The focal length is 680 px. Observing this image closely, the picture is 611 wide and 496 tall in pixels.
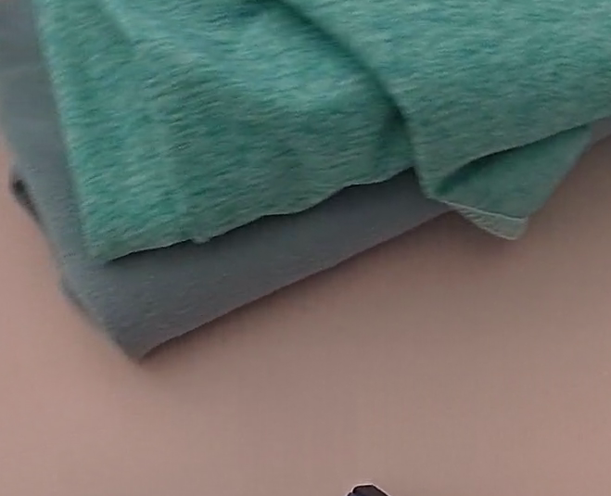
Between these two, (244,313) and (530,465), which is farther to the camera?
(244,313)

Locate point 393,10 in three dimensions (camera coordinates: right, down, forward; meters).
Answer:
(0.024, -0.059, 0.167)

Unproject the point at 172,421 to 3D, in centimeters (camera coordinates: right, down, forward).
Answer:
(-3.5, 4.7, 18.1)

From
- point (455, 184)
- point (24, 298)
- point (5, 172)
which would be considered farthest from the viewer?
point (5, 172)

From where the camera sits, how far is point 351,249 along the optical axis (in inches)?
7.28

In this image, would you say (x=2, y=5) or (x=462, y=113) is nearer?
(x=462, y=113)

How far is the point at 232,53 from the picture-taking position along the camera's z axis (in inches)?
6.46

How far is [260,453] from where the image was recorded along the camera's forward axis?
0.574ft

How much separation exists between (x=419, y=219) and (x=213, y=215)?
0.193ft

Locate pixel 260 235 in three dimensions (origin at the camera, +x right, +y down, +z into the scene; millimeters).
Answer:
(-11, -3, 179)

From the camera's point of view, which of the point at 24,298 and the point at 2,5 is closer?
the point at 24,298

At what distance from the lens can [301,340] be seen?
0.630ft

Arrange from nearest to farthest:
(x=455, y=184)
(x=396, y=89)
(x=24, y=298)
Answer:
1. (x=396, y=89)
2. (x=455, y=184)
3. (x=24, y=298)

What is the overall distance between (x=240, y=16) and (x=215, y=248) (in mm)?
61

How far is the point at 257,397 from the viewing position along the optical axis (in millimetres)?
184

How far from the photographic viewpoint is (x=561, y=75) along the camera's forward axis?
0.166 metres

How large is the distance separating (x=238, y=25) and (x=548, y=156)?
3.48 inches

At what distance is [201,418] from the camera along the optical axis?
0.592 ft

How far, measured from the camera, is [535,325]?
19.1cm

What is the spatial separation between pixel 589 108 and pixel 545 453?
90 mm

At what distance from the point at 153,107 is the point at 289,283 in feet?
0.188

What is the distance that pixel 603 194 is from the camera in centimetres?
21.5

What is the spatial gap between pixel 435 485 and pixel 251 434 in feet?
0.165
